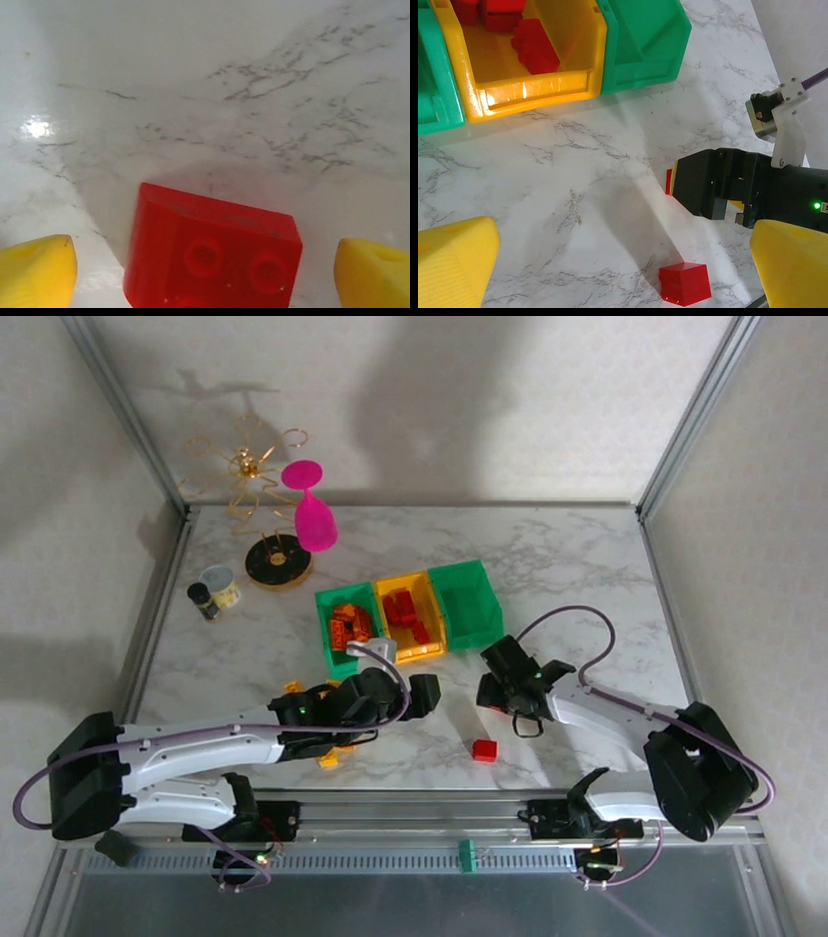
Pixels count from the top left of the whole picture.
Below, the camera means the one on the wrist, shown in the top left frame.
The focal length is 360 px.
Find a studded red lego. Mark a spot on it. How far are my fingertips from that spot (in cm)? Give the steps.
Where the fingertips would meet: at (206, 256), depth ≈ 9.3 cm
Studded red lego: at (213, 247), depth ≈ 9.1 cm
Ahead = object depth - fingertip depth = 9.1 - 9.3 = -0.2 cm
Right of the fingertips ≈ 0.2 cm
Down from the fingertips ≈ -0.3 cm
Distance = √(ahead² + right² + down²) = √((-0.2)² + 0.2² + (-0.3)²) = 0.4 cm
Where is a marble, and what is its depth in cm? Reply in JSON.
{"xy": [36, 128], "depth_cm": 11.4}
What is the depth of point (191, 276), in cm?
9.1
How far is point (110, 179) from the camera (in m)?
0.113
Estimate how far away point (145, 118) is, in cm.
10.9
